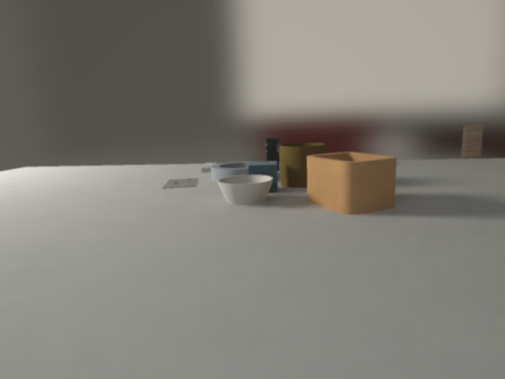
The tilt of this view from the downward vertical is 79 deg.
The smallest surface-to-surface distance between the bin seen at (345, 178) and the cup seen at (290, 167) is 0.062m.
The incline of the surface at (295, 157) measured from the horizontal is 89 deg.
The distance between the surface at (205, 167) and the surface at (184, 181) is 0.116m.
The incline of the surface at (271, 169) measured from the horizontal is 89 deg.
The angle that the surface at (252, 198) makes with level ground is 65 deg.
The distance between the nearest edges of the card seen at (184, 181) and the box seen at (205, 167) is 0.075m.
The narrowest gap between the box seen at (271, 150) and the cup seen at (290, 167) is 0.115m.
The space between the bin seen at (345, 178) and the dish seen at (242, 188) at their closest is 0.045m.
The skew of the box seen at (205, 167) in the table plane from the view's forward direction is 2 deg.
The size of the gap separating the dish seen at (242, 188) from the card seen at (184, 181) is 0.113m.
